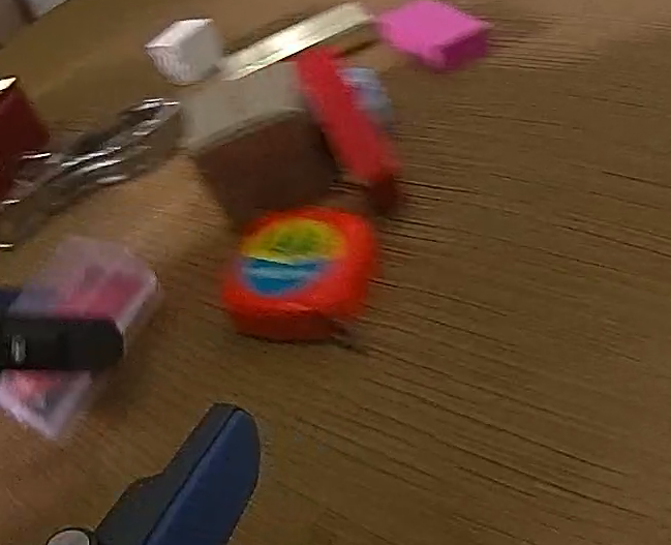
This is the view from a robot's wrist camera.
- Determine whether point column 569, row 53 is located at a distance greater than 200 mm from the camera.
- yes
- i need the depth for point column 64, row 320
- roughly 193 mm
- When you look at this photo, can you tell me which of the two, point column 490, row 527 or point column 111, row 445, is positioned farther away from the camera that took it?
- point column 111, row 445
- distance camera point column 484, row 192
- roughly 223 mm
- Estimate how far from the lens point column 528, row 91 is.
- roughly 258 mm
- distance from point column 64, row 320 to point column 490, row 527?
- roughly 142 mm
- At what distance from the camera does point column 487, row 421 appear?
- roughly 162 mm
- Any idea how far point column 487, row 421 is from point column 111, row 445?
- roughly 127 mm
